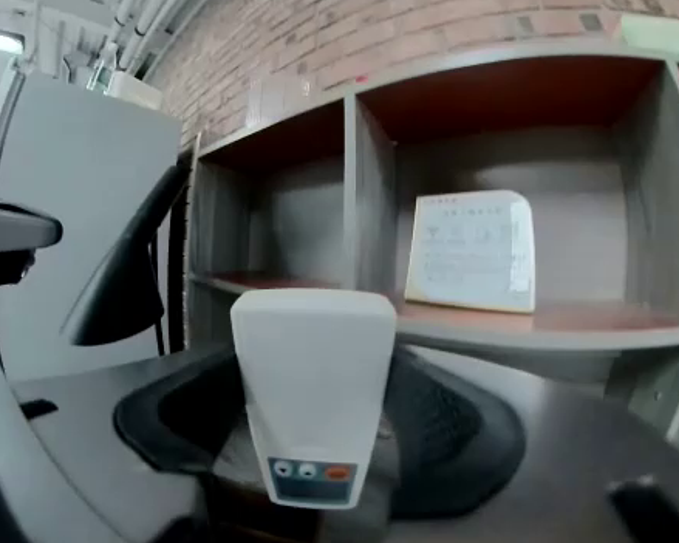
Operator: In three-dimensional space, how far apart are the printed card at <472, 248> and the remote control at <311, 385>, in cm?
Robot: 20.3 cm or so.
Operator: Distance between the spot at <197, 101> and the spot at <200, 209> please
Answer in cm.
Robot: Close to 66.6 cm.
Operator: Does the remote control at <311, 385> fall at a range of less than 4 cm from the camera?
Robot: no
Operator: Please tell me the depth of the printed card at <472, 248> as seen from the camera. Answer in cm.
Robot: It's roughly 21.7 cm from the lens.
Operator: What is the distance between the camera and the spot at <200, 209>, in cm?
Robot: Its depth is about 36.1 cm.
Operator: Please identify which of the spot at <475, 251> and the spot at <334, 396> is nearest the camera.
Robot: Closer: the spot at <334, 396>
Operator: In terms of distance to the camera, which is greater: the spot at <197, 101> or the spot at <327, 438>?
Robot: That's the spot at <197, 101>.
